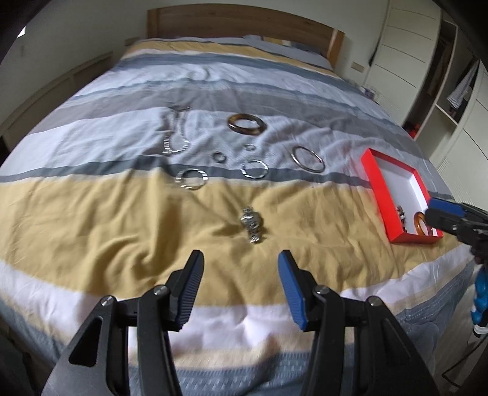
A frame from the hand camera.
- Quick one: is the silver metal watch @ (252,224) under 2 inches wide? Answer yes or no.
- yes
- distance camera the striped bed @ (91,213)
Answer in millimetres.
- around 192 millimetres
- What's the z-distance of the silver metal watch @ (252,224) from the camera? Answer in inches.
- around 8.7 inches
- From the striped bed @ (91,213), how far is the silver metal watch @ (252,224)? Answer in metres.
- around 0.215 metres
